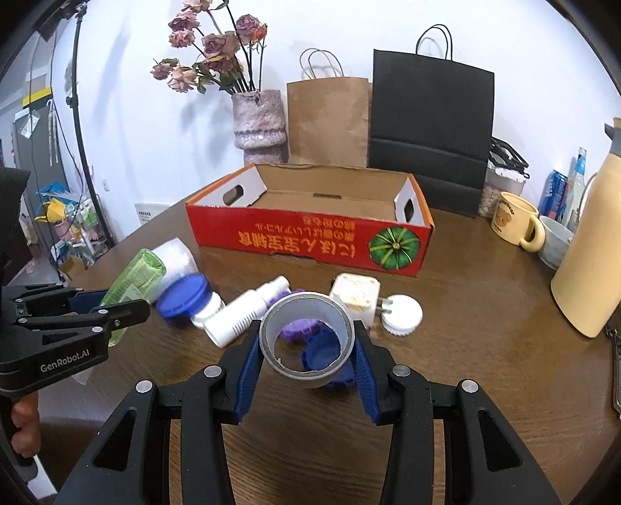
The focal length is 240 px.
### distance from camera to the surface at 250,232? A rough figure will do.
Roughly 298 mm from the viewpoint.

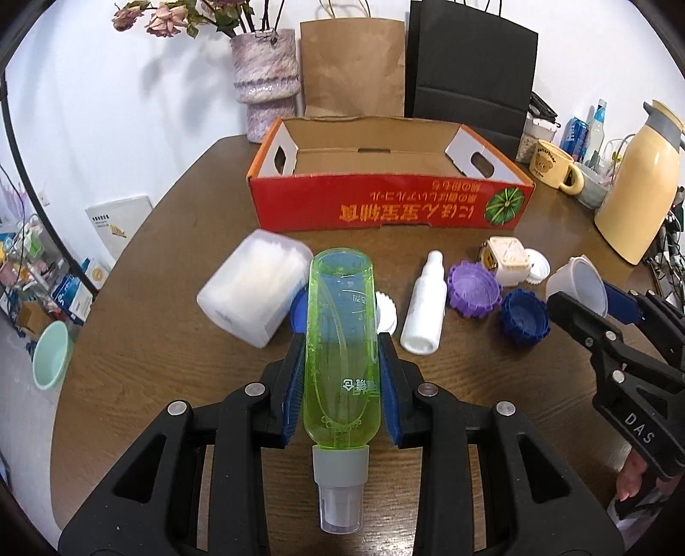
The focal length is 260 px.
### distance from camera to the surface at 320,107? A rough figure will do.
Roughly 462 mm from the viewpoint.

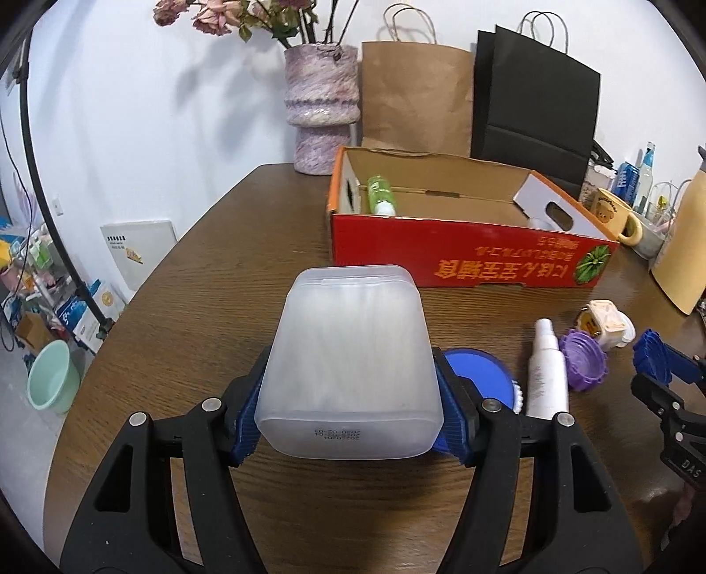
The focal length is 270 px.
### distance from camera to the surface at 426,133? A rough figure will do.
Roughly 416 mm from the viewpoint.

